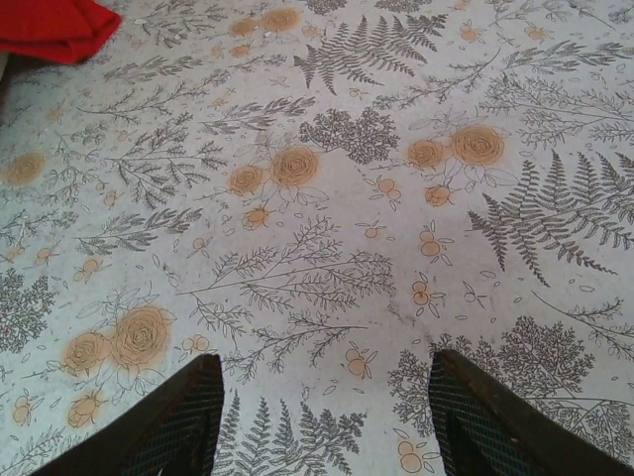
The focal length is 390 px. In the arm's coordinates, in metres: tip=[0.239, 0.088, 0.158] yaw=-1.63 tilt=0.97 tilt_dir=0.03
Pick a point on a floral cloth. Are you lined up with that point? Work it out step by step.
Floral cloth: pixel (320, 192)
Going straight down, the gripper lands at: (360, 417)
Error right in the picture ≈ -0.022 m
Error up in the picture ≈ 0.160 m
Picture right, in the arm's axes = (cos(yaw), sin(yaw)) = (cos(-1.63), sin(-1.63)) = (-0.059, -0.998)
Picture up, in the arm's axes = (-sin(yaw), cos(yaw)) = (0.998, -0.059)
Move = error right * picture right + error up * picture up = -0.022 * (-0.059, -0.998) + 0.160 * (0.998, -0.059) = (0.161, 0.013) m
Target = tip + move = (0.239, 0.088) + (0.161, 0.013) = (0.400, 0.101) m
Distance to move = sqrt(0.161^2 + 0.013^2) = 0.162 m
Lined up (within 0.02 m)? 0.162 >= 0.02, so no
